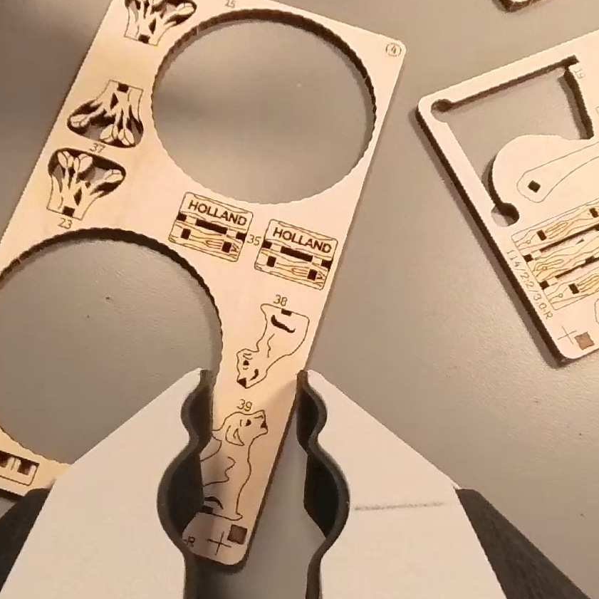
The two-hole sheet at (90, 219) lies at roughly 16.9 centimeters from the camera.
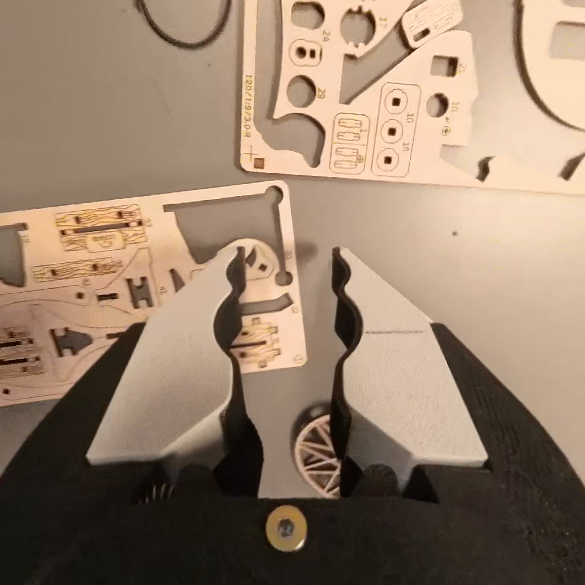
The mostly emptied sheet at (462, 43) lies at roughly 13.7 centimeters from the camera.
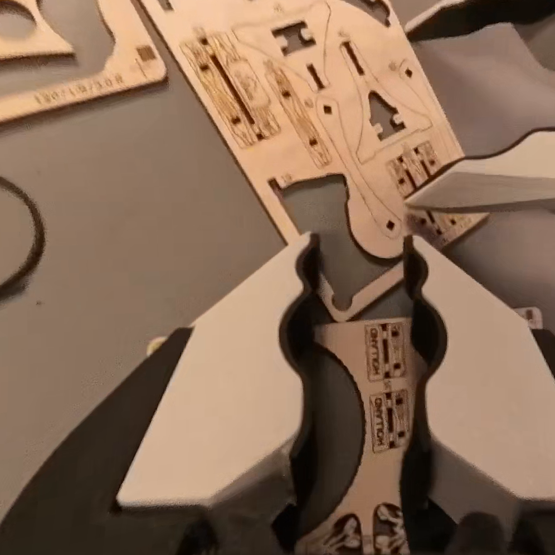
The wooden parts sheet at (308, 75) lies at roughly 16.4 centimeters from the camera.
